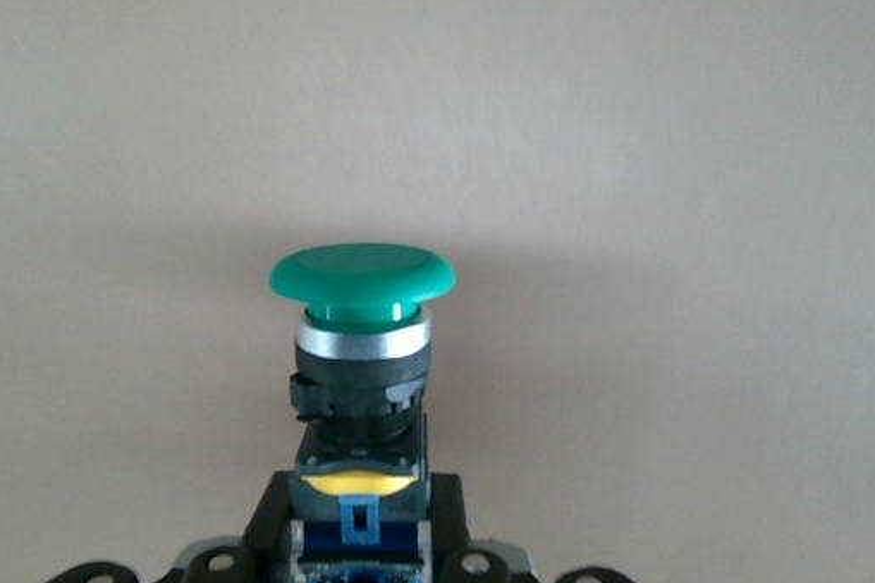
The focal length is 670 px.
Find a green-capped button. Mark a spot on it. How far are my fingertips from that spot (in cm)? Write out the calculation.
Where the fingertips would meet: pixel (369, 515), depth ~ 16.4 cm
Green-capped button: pixel (365, 288), depth ~ 13.9 cm
Forward = object depth - fingertip depth = 13.9 - 16.4 = -2.5 cm
Right of the fingertips ~ 0.1 cm
Down from the fingertips ~ -5.7 cm
Distance = sqrt(forward**2 + right**2 + down**2) = sqrt((-2.5)**2 + 0.1**2 + (-5.7)**2) = 6.2 cm
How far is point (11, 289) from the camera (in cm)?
33.6
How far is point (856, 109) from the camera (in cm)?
30.9
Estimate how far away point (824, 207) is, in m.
0.32
